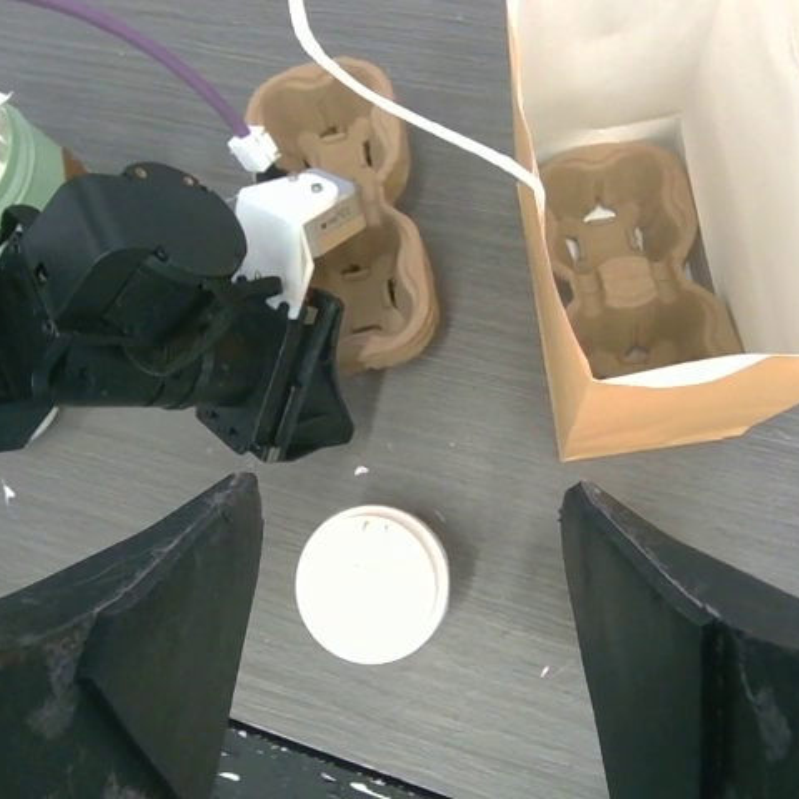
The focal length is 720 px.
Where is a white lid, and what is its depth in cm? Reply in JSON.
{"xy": [372, 573], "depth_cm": 40.6}
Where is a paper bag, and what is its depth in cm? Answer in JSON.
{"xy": [748, 84], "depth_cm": 35.6}
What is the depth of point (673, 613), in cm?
8.4
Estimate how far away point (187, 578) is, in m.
0.102
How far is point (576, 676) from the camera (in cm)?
47.6
